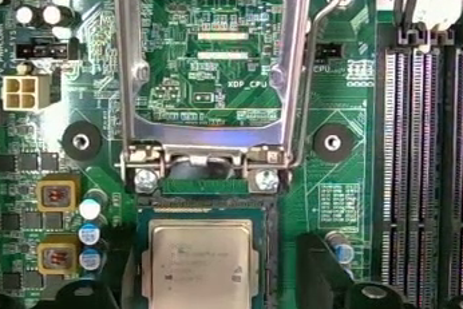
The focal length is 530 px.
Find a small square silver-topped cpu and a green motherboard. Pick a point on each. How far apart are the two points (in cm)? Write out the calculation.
Small square silver-topped cpu: at (201, 264), depth ~ 15.2 cm
Green motherboard: at (209, 44), depth ~ 15.7 cm
Difference across the image ~ 6.4 cm
Depth difference = 15.7 - 15.2 = 0.5 cm
Distance = sqrt(difference across the image**2 + depth difference**2) = sqrt(6.4**2 + 0.5**2) = 6.4 cm
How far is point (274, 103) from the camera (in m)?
0.16
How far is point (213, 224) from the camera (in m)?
0.15
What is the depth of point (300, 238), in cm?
15.6
